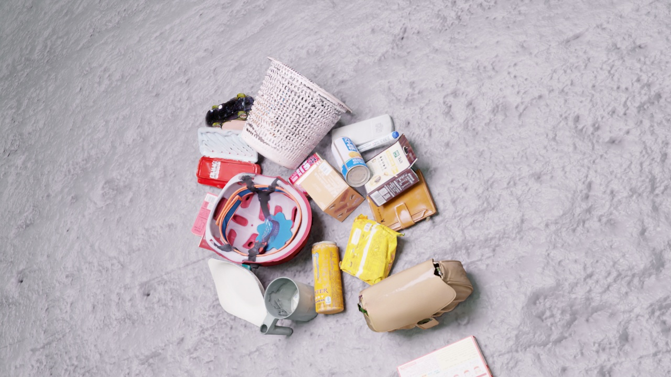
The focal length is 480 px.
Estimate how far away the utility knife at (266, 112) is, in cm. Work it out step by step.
Opposite edges: (244, 121), (298, 121)
True span across the view: about 13.4 cm
Span in pixels = 298 - 244 = 54 px
Distance = focal length * true span / span in pixels = 480 * 13.4 / 54 = 119.1 cm
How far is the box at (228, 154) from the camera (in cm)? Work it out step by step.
Opposite edges: (197, 168), (261, 168)
True span across the view: about 16.4 cm
Span in pixels = 261 - 197 = 64 px
Distance = focal length * true span / span in pixels = 480 * 16.4 / 64 = 123.0 cm
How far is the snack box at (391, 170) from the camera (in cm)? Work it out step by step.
Opposite edges: (364, 188), (415, 154)
True span across the view: about 12.8 cm
Span in pixels = sqrt((415 - 364)^2 + (188 - 154)^2) = 61 px
Distance = focal length * true span / span in pixels = 480 * 12.8 / 61 = 100.7 cm
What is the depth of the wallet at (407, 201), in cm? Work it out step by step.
Opposite edges: (373, 216), (429, 190)
True span across the view: about 13.0 cm
Span in pixels = sqrt((429 - 373)^2 + (216 - 190)^2) = 62 px
Distance = focal length * true span / span in pixels = 480 * 13.0 / 62 = 100.6 cm
